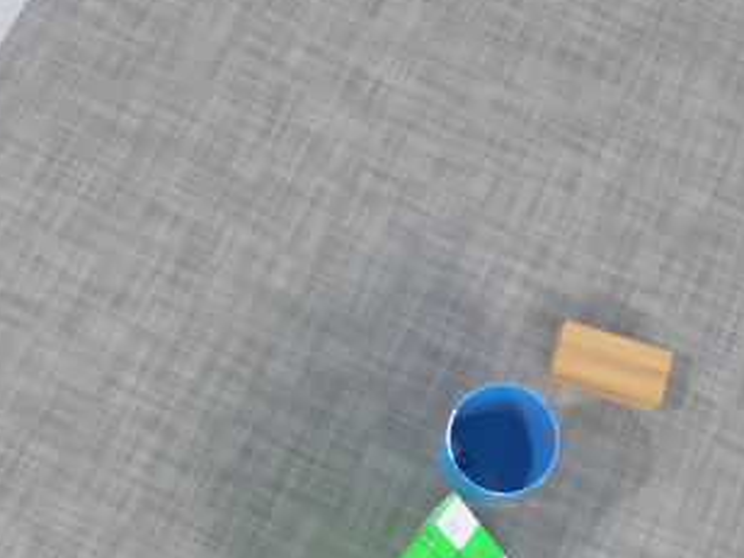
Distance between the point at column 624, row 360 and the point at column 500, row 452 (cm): 8 cm
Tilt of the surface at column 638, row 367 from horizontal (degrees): 0°
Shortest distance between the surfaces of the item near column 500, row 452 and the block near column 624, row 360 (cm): 3 cm
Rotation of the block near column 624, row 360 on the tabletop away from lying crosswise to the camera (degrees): 17°
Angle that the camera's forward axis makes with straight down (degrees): 15°
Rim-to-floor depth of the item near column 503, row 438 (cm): 7 cm
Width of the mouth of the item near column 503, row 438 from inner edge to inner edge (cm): 5 cm
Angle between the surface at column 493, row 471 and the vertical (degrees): 90°
